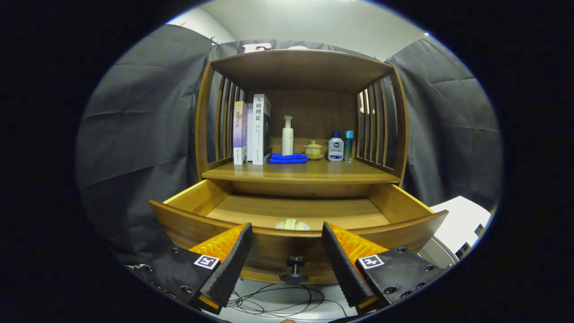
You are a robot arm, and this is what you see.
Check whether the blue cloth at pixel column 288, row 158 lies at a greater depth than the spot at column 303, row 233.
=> Yes
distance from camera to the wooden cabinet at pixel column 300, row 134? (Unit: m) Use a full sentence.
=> From the lens, the wooden cabinet at pixel column 300, row 134 is about 0.644 metres away.
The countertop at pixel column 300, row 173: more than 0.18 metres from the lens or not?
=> Yes
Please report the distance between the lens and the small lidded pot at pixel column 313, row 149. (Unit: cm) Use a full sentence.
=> Looking through the camera, the small lidded pot at pixel column 313, row 149 is about 56.0 centimetres away.
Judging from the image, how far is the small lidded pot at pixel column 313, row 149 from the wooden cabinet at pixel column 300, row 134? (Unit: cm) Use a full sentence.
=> The small lidded pot at pixel column 313, row 149 and the wooden cabinet at pixel column 300, row 134 sit about 13.0 centimetres from each other.
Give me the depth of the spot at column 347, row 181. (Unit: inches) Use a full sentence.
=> The spot at column 347, row 181 appears at a camera distance of 12.5 inches.
